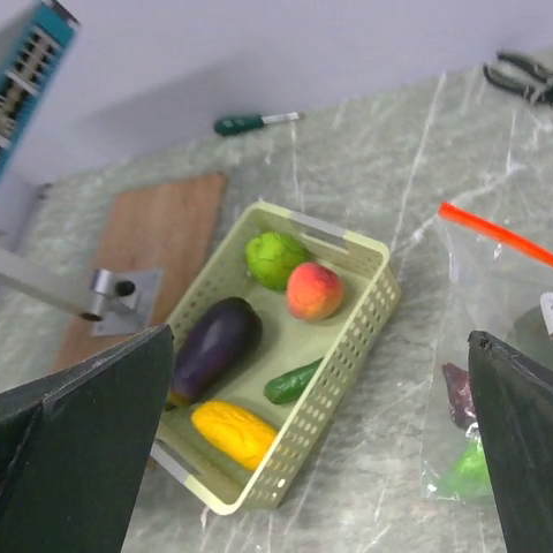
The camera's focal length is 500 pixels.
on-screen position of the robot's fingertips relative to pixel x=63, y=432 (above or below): above
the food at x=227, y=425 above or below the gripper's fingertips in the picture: below
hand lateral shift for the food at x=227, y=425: 0.11m to the left
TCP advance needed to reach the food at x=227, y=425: 0.13m
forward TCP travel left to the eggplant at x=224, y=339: 0.22m
